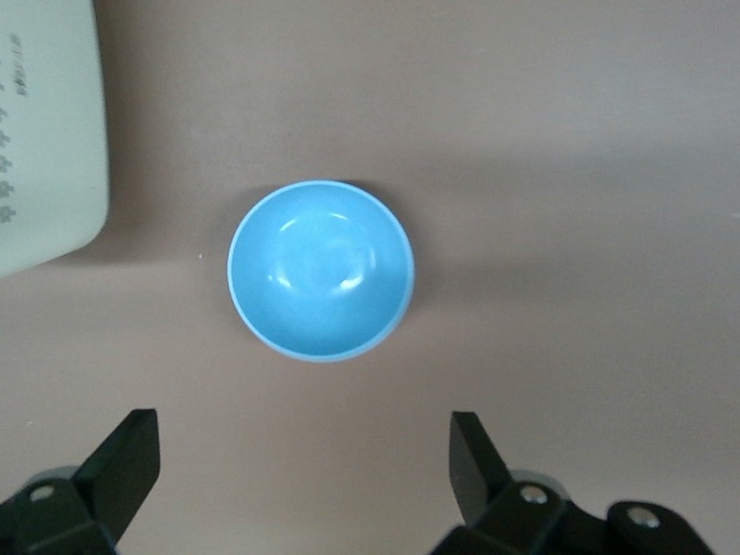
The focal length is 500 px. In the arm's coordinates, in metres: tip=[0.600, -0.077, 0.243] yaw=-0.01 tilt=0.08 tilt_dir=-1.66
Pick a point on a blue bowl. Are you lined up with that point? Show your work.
Blue bowl: pixel (321, 257)
Spot straight below the gripper: (323, 283)
Error right in the picture ~ -0.001 m
Error up in the picture ~ 0.021 m
Picture right, in the arm's axes = (cos(yaw), sin(yaw)) = (cos(-0.01), sin(-0.01)) = (1.000, -0.010)
Picture up, in the arm's axes = (-sin(yaw), cos(yaw)) = (0.010, 1.000)
Move = error right * picture right + error up * picture up = -0.001 * (1.000, -0.010) + 0.021 * (0.010, 1.000) = (-0.001, 0.021) m
New position = tip + move = (0.600, -0.077) + (-0.001, 0.021) = (0.599, -0.056) m
Length of the move = sqrt((-0.001)**2 + 0.021**2) = 0.021 m
Lined up (within 0.02 m)? 0.021 >= 0.02, so no
